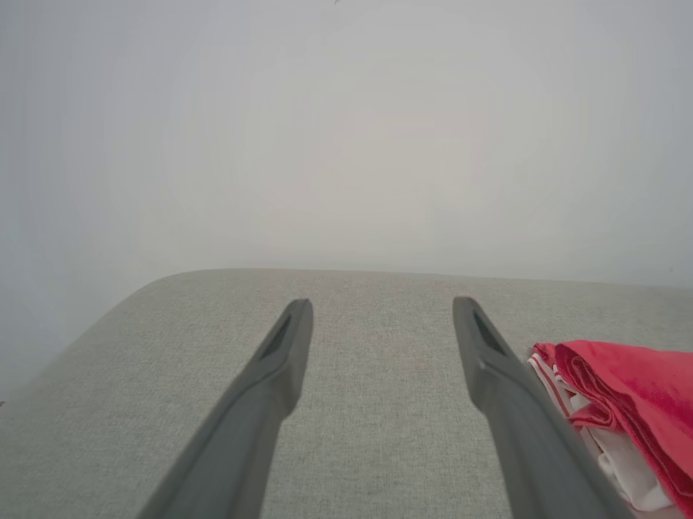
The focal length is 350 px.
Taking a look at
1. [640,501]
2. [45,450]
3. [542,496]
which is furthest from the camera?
[45,450]

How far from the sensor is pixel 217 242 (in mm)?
709

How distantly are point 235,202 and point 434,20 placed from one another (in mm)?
441

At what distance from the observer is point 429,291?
1.420 feet

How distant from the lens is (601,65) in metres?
0.507

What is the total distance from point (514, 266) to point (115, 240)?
0.779 metres

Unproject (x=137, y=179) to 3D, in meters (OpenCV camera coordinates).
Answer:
(-0.371, -0.143, 0.675)

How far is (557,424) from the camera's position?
0.062 metres

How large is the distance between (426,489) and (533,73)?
590 millimetres

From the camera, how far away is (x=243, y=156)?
63.7 cm

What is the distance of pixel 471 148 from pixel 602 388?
0.469 meters

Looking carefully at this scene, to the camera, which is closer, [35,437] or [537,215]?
[35,437]

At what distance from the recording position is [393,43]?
1.738 ft

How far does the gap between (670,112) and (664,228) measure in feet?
0.694

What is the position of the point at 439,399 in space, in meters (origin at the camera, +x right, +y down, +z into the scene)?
(0.074, 0.113, 0.272)

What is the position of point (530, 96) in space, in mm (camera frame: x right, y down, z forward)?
(296, -264, 543)

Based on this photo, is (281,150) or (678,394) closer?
(678,394)

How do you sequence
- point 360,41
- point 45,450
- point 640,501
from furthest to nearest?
point 360,41 → point 45,450 → point 640,501

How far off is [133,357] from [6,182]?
0.595 metres

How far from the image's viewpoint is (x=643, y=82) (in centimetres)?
51.0

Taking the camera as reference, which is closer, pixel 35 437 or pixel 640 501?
pixel 640 501

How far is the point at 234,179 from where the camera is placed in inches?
25.82

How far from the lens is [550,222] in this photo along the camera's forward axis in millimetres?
623
